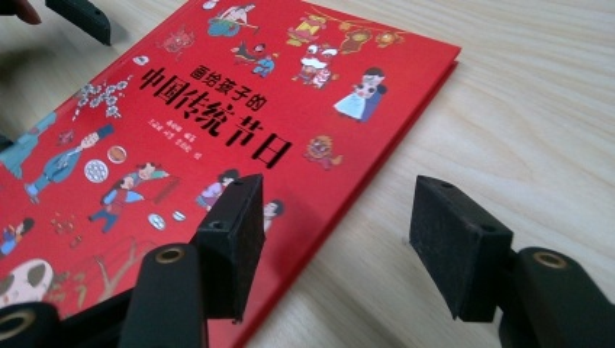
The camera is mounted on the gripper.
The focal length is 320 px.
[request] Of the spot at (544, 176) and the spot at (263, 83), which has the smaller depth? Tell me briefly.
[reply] The spot at (544, 176) is closer.
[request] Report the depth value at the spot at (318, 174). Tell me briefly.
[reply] It's 12.4cm away.
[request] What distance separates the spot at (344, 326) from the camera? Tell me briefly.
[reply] Somewhere near 10.7cm.
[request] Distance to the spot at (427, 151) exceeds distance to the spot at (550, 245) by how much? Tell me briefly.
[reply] Approximately 2.6cm.
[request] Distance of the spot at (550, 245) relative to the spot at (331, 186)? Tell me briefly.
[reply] About 7.8cm, straight-line.
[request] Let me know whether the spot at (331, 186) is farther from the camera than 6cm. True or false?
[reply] true
